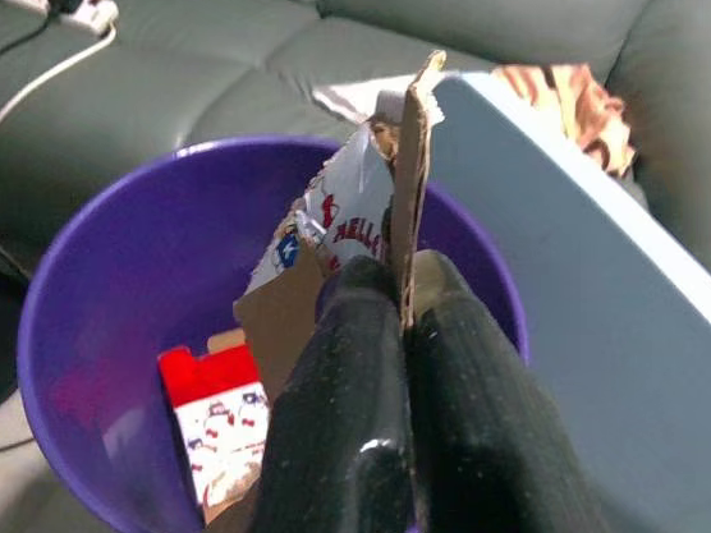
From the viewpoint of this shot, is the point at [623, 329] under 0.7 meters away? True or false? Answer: true
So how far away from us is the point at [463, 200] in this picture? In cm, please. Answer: 40.6
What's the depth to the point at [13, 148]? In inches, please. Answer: 24.4
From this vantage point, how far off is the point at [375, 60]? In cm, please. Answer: 80.0
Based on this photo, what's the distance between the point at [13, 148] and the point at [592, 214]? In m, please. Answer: 0.644
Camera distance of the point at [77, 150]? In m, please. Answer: 0.610
